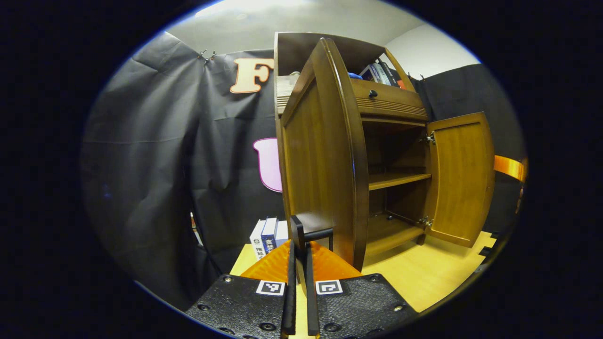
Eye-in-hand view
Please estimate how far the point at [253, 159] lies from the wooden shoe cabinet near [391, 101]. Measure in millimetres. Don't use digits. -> six hundred thirty-one millimetres
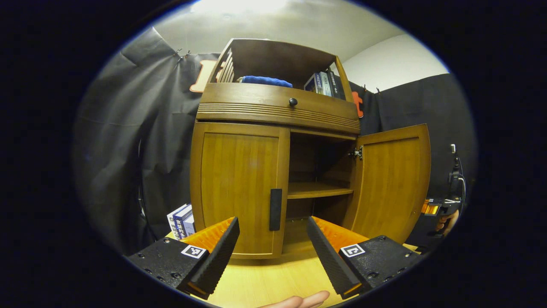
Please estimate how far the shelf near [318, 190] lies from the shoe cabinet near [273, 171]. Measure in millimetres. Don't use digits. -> one hundred ninety-five millimetres
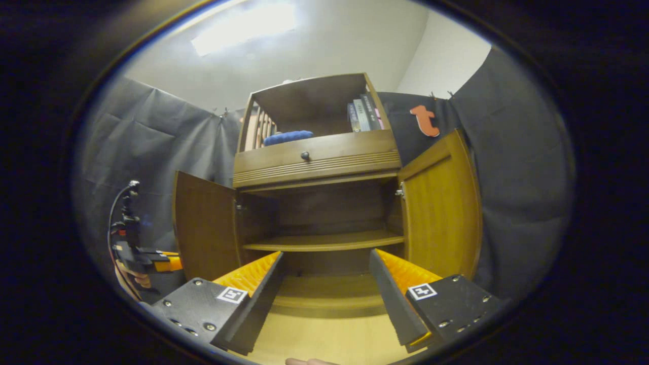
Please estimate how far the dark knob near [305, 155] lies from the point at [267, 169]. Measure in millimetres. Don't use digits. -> one hundred thirty-three millimetres
